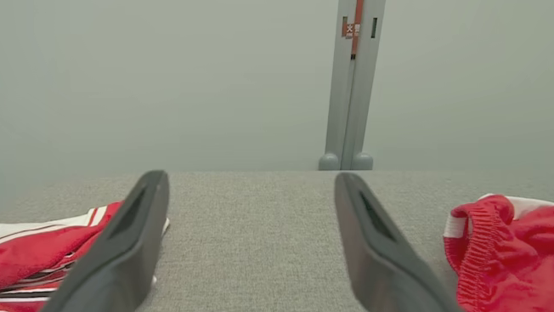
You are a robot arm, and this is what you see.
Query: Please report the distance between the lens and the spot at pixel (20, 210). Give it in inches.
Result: roughly 16.0in
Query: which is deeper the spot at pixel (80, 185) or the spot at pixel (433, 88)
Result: the spot at pixel (433, 88)
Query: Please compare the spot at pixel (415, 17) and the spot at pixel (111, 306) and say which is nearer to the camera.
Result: the spot at pixel (111, 306)
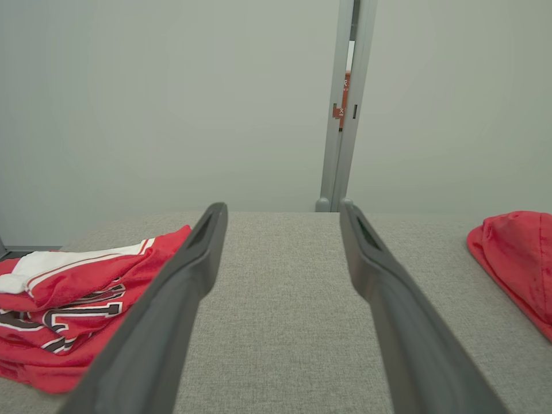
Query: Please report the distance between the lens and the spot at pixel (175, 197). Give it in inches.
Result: roughly 30.2in
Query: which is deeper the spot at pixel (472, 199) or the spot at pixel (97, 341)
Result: the spot at pixel (472, 199)
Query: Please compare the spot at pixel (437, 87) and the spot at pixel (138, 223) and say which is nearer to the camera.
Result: the spot at pixel (138, 223)
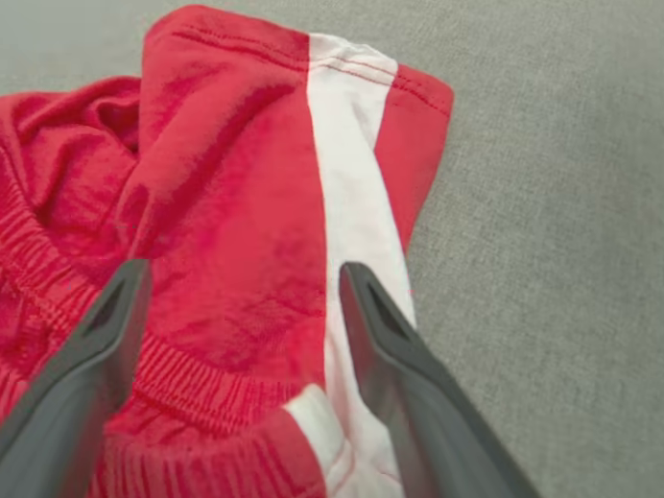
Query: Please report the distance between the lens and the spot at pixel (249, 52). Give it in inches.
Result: roughly 7.7in
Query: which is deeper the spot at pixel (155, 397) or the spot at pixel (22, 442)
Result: the spot at pixel (155, 397)
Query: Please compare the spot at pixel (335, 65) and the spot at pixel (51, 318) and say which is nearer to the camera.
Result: the spot at pixel (51, 318)
